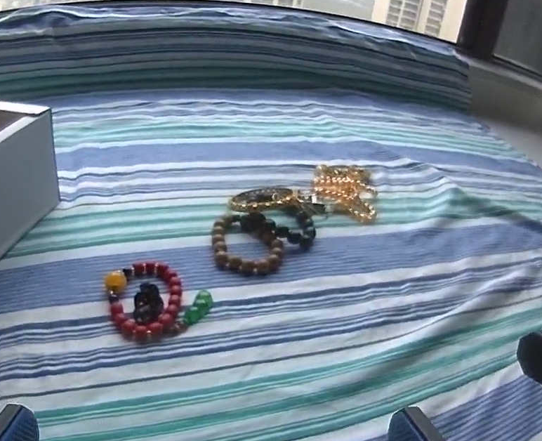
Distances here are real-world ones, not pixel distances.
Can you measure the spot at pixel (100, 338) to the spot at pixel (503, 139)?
895 mm

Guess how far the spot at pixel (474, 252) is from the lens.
447 mm

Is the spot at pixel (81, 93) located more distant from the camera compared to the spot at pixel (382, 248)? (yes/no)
yes

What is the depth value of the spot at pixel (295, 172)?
513 mm

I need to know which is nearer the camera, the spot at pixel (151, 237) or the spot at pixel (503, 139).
the spot at pixel (151, 237)

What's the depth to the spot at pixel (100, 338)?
272 mm

